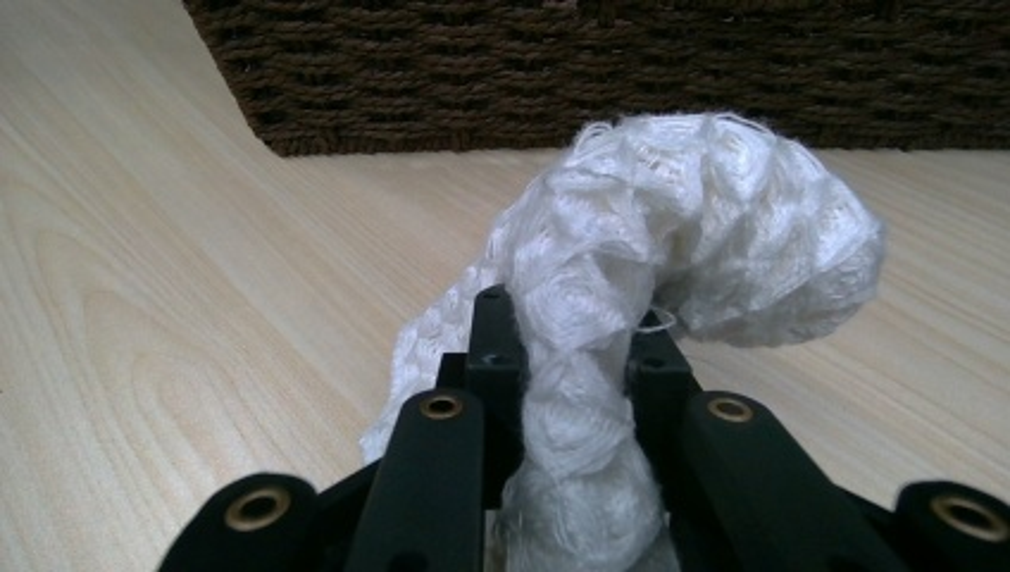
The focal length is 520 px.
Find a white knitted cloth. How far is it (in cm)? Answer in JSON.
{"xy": [684, 218], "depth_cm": 8.3}
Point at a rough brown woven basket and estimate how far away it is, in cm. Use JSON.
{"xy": [358, 77], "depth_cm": 19.0}
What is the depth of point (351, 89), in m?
0.194
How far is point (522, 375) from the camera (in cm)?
8.0
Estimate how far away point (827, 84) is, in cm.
19.3
